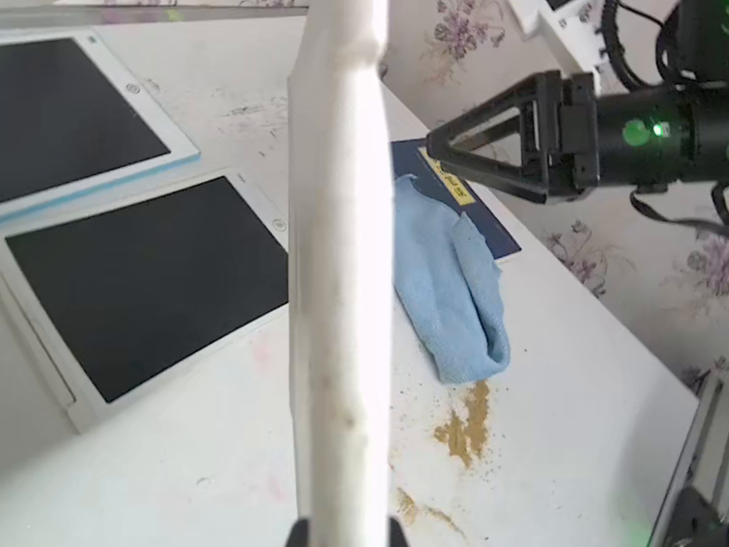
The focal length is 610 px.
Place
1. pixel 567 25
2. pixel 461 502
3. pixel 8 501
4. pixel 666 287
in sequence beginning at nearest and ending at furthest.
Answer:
pixel 8 501 < pixel 567 25 < pixel 461 502 < pixel 666 287

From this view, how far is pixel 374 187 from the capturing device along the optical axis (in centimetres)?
6.6

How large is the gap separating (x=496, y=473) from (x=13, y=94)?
0.51 metres

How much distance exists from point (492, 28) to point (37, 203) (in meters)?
0.63

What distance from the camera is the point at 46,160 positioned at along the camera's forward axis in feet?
1.59

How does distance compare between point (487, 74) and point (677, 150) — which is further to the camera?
point (487, 74)

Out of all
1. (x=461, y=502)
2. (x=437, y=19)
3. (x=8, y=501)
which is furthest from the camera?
(x=437, y=19)

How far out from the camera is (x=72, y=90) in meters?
0.55

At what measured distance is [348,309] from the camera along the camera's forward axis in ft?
0.21

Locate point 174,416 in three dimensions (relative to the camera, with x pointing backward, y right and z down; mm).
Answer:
(-416, -127, 87)

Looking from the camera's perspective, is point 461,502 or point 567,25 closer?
point 567,25

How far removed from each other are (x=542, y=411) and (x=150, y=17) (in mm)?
597

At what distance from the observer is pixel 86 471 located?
1.214ft

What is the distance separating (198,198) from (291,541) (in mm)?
483

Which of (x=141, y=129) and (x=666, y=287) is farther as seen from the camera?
(x=666, y=287)

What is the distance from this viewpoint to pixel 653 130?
0.35 meters

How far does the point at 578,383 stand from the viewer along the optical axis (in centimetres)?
65.2

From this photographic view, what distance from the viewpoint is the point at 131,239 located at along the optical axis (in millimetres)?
480

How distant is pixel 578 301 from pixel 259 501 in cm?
47.7

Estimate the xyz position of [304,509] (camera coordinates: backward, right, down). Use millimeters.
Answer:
(-72, -7, 24)

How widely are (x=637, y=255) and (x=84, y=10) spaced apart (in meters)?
0.73

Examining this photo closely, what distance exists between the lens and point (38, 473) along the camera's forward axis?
1.174ft

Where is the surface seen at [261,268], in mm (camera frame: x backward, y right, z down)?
(-530, -90, -6)
